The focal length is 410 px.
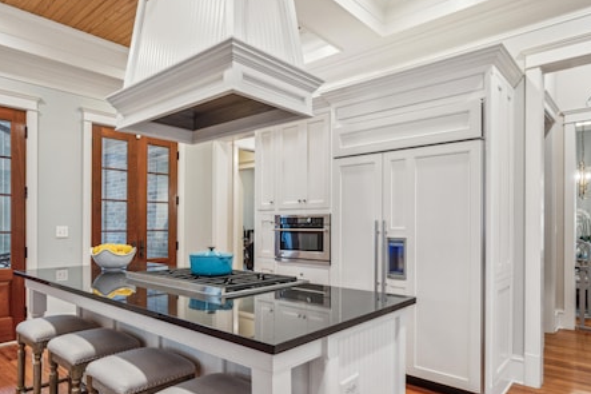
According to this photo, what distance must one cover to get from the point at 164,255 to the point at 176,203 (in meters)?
0.67

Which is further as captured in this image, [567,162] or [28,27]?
[567,162]

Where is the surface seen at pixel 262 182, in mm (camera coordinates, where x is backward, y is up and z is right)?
(-4108, 138, -341)

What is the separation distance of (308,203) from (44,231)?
273 centimetres

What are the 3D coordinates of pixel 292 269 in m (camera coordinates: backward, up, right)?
(-3.82, -0.67, -0.03)

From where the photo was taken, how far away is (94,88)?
4.52 metres

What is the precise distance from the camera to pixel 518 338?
10.5 feet

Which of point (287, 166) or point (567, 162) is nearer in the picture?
point (287, 166)

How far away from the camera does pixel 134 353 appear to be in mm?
1805

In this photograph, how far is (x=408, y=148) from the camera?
3054 mm

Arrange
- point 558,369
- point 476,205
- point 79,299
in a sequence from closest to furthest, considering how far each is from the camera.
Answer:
point 79,299 → point 476,205 → point 558,369

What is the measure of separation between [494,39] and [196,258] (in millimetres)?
2898

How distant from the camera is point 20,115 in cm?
400

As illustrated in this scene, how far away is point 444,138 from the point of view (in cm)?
292

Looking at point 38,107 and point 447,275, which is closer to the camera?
point 447,275

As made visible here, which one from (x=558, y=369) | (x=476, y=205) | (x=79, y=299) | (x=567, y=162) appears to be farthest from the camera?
(x=567, y=162)

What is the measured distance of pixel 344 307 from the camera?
1.61 m

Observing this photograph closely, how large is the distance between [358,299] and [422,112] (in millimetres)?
1712

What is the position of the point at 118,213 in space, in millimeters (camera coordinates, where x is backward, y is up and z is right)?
(-4606, -187, -2044)

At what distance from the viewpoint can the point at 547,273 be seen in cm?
453

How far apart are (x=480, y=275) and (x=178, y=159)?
3736 millimetres

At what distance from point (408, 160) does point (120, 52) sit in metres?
3.39

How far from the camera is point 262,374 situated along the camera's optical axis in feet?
3.92
